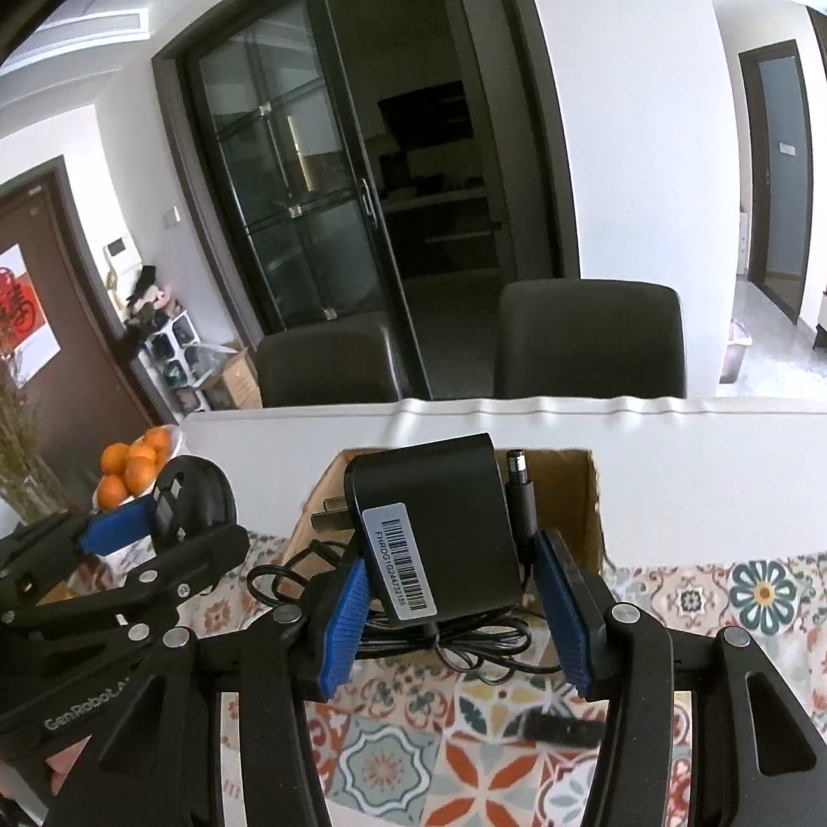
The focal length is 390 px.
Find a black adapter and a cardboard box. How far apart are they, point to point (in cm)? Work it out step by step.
Black adapter: pixel (429, 518), depth ≈ 10.2 cm
Cardboard box: pixel (231, 389), depth ≈ 173.7 cm
Difference across the image ≈ 114.5 cm
Depth difference = 173.7 - 10.2 = 163.5 cm
Total distance = √(difference across the image² + depth difference²) = √(114.5² + 163.5²) = 199.6 cm
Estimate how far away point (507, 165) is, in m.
1.20
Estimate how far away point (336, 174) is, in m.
1.24
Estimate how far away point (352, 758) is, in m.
0.27
